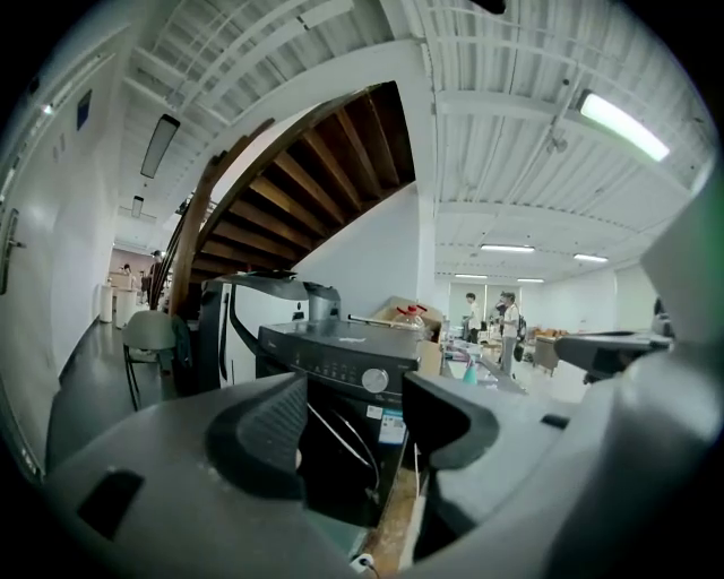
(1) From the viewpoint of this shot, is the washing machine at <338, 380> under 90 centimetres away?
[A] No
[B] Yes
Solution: [B] Yes
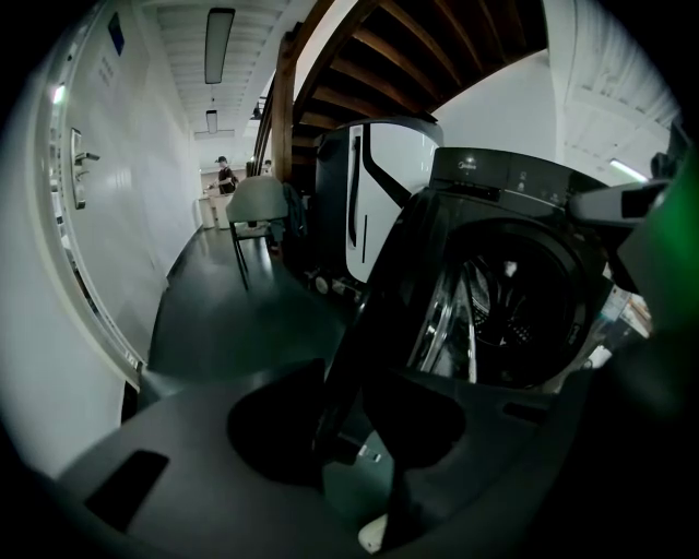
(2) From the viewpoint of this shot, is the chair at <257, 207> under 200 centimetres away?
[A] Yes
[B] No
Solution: [A] Yes
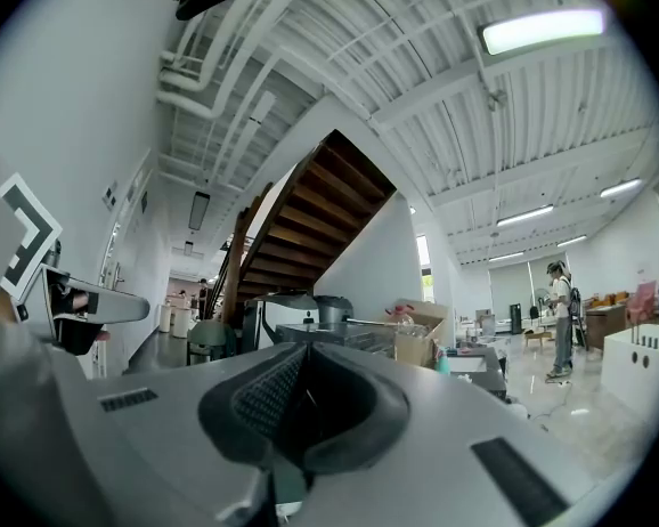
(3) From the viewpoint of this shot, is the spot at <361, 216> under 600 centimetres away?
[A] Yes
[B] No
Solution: [A] Yes
